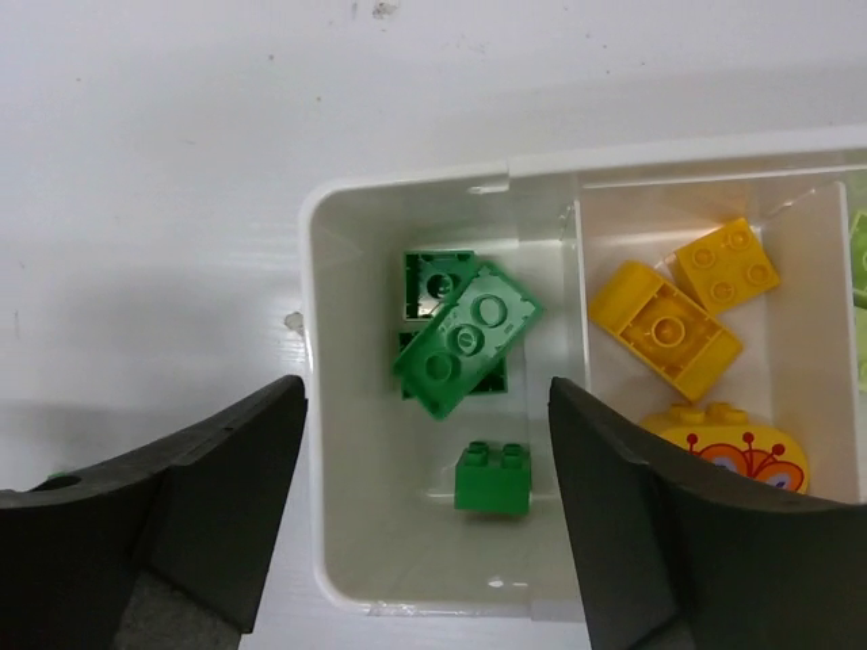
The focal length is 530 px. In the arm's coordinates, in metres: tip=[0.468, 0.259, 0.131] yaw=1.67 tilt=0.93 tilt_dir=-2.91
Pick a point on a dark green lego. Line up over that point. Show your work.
Dark green lego: at (492, 477)
Spot straight below the gripper: (463, 376)
Offset right in the picture: about 0.012 m
Offset up in the picture: about -0.042 m
Picture right, in the arm's axes = (cos(yaw), sin(yaw)) = (cos(1.67), sin(1.67)) = (-0.099, 0.995)
Picture up, in the arm's axes = (-sin(yaw), cos(yaw)) = (-0.995, -0.099)
Move = offset right * picture right + offset up * picture up = 0.012 * (-0.099, 0.995) + (-0.042) * (-0.995, -0.099) = (0.041, 0.016) m
Target = tip + move = (0.468, 0.259) + (0.041, 0.016) = (0.509, 0.275) m
Length of the move = sqrt(0.041^2 + 0.016^2) = 0.044 m
Already lined up (within 0.02 m)? 0.044 >= 0.02, so no
